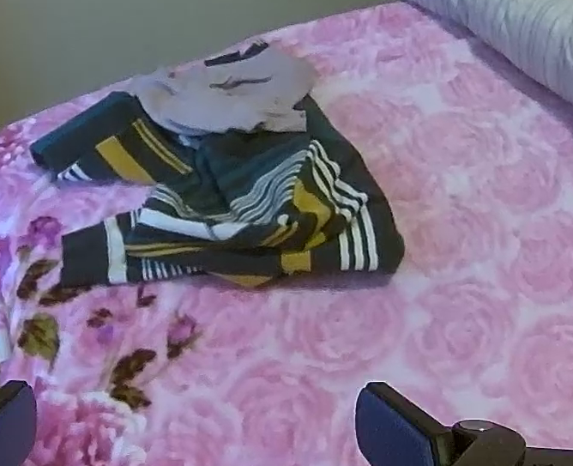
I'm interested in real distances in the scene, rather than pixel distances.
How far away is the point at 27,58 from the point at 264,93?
113.2 cm

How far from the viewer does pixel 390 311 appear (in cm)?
67.3

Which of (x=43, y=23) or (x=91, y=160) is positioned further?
(x=43, y=23)

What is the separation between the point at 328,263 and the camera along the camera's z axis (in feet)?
2.208

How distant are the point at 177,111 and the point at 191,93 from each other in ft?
0.175

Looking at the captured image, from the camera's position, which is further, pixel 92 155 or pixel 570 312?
pixel 92 155

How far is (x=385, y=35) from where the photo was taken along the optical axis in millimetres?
1044

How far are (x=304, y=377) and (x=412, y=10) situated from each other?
2.471 feet

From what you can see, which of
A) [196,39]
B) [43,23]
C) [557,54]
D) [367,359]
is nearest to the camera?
[367,359]

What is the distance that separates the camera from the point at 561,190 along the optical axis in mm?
786

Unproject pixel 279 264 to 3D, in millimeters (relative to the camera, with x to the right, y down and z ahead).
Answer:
(-7, 33, 664)

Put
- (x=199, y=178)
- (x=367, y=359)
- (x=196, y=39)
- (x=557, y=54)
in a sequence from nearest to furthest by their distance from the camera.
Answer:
1. (x=367, y=359)
2. (x=199, y=178)
3. (x=557, y=54)
4. (x=196, y=39)

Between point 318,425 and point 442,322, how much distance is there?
0.581 ft

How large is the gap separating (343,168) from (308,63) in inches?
10.69

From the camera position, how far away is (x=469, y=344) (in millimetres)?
638

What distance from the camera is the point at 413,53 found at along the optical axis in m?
1.008

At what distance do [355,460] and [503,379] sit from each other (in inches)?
6.78

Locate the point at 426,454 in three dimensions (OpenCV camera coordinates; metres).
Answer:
(0.023, 0.034, 0.094)

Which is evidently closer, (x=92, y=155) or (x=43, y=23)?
(x=92, y=155)

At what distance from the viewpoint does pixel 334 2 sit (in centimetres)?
209.7

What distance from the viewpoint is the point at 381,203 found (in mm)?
723

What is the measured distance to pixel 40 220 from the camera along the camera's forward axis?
75.5 cm

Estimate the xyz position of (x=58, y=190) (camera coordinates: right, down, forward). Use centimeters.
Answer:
(-29.5, -5.7, 79.9)
